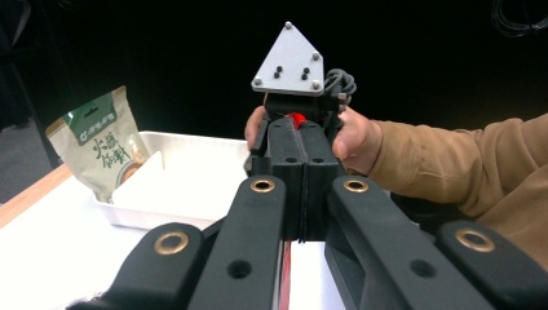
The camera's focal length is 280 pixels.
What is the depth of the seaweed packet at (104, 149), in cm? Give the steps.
Actual size: about 12.2 cm
Edges: (82, 105), (121, 182)
Size in pixels = sqrt((121 - 82)^2 + (182 - 105)^2) = 86 px
Depth = focal length * actual size / size in pixels = 280 * 12.2 / 86 = 39.7 cm
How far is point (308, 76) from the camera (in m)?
0.218
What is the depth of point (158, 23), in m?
0.979
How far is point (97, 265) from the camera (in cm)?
35.6
